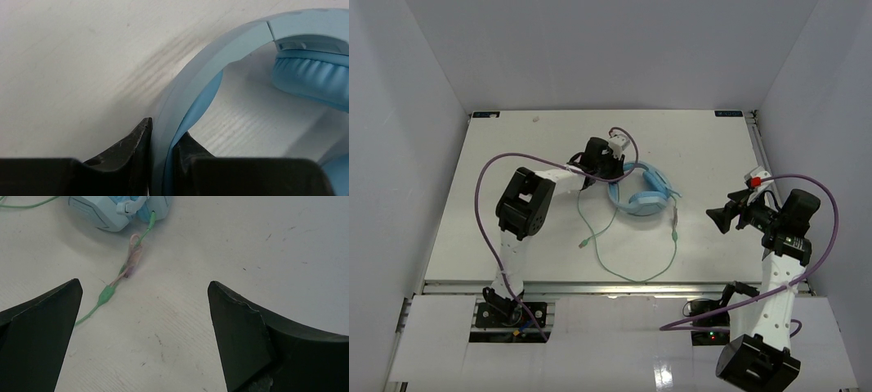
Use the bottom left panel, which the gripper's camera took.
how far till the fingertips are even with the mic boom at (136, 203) About 16.1 cm.
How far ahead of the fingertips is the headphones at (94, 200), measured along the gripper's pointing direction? It's 16.6 cm.
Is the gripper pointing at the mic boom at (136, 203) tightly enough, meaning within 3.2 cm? No.
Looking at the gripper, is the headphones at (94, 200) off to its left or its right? left
